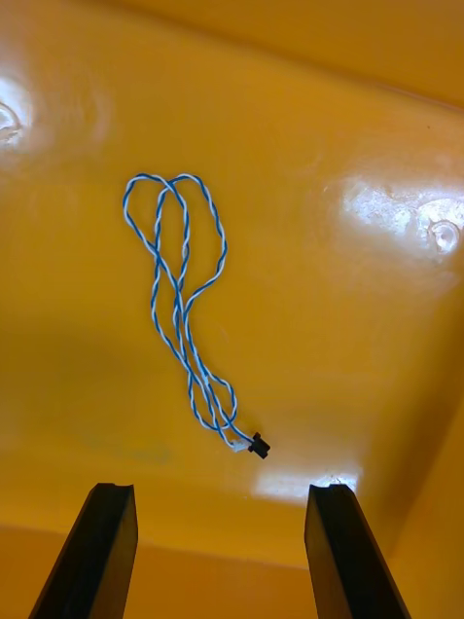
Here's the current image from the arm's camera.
Tell me how far it is between the spot at [383, 473] and the spot at [102, 414]. In m, please. Return JSON.
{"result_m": 0.163}

Is it more than 0.1 m from the camera to the spot at [331, 136]? Return JSON.
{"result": true}

Could you estimate how far the spot at [387, 157] is from the camera (m)? Return JSON.
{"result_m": 0.173}

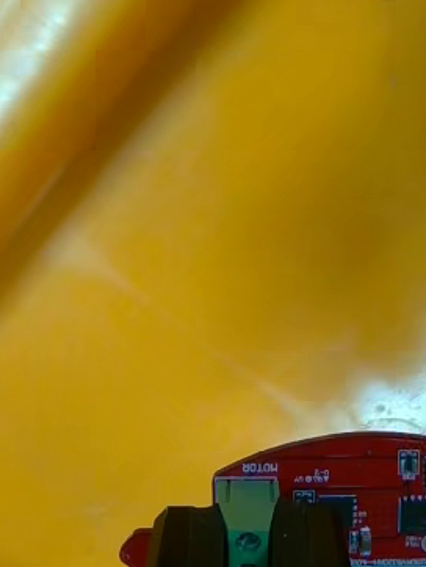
Tell me how far it is between the spot at [79, 307] and the spot at [77, 340]. In m, please. Return JSON.
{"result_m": 0.011}

Is it more than 0.064 m from the camera to the spot at [166, 149]? Return JSON.
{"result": true}

Could you estimate how far the spot at [77, 375] is from the camera (m)? Return JSON.
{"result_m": 0.190}

